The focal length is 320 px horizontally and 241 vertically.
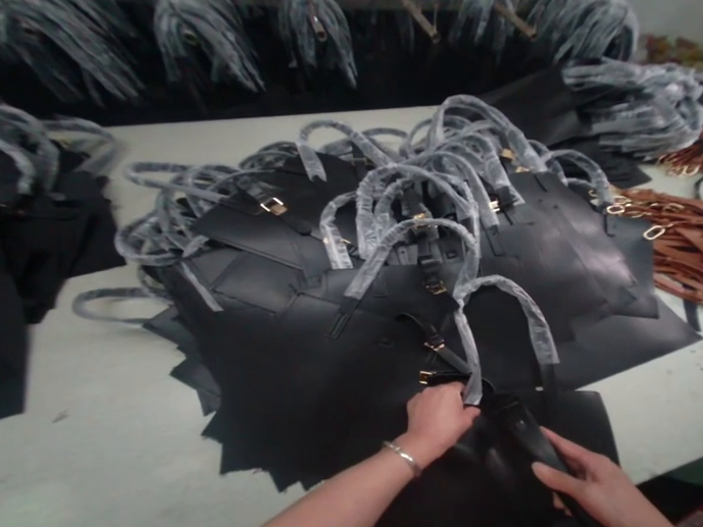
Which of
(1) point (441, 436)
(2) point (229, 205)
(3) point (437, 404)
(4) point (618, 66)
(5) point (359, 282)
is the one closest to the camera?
(1) point (441, 436)

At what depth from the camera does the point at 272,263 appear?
556mm

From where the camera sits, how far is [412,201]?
609 mm

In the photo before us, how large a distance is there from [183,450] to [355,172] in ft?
2.140

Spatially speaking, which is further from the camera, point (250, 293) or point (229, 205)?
point (229, 205)

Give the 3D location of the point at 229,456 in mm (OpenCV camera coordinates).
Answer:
(-154, 338, 441)

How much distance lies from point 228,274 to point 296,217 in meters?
0.159

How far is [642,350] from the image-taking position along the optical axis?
424 mm

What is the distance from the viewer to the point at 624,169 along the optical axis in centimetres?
70.7

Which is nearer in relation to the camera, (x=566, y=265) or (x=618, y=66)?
(x=566, y=265)

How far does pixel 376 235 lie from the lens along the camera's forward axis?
54.4 centimetres

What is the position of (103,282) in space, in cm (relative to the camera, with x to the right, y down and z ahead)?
(-38.8, 4.9, 64.4)

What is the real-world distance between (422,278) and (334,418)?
300 mm

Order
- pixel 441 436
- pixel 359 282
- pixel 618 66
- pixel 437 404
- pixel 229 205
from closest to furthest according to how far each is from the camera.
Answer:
1. pixel 441 436
2. pixel 437 404
3. pixel 359 282
4. pixel 229 205
5. pixel 618 66

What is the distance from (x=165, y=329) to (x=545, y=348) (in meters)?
0.577

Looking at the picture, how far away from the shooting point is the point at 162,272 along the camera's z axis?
59.6 cm

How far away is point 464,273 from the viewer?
1.585ft

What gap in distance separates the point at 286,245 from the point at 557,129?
713 millimetres

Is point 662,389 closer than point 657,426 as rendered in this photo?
No

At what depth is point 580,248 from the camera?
0.517m

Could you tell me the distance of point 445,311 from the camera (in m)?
0.506

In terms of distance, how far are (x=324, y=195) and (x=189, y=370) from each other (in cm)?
43.5

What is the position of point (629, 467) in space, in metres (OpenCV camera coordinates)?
(0.371, 0.370, 0.324)
